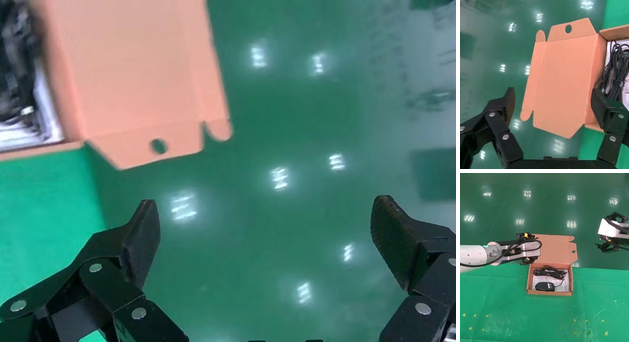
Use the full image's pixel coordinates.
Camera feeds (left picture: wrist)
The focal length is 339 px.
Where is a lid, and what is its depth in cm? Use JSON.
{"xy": [129, 69], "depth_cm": 42.7}
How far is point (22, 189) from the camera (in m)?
0.383
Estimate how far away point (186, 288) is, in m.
0.503
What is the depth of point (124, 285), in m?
0.093
